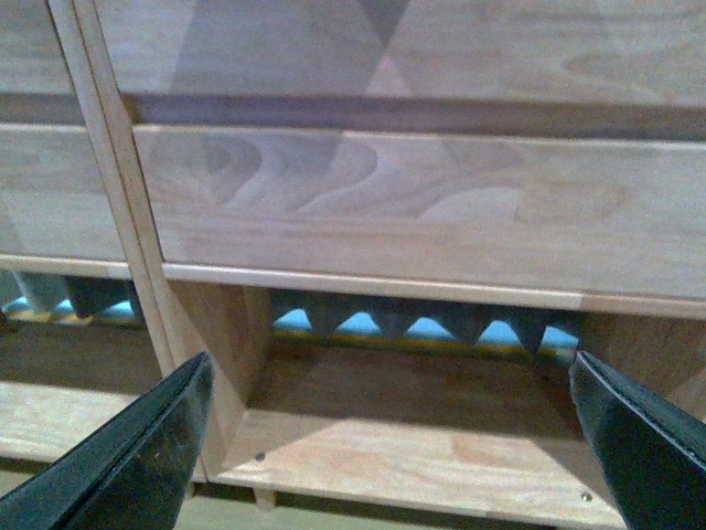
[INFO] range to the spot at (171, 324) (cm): 48
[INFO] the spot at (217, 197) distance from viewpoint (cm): 39
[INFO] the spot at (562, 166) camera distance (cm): 33
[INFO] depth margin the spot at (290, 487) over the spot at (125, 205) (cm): 19
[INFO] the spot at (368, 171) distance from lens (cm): 35
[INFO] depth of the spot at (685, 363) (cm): 46
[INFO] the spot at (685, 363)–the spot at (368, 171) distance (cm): 40
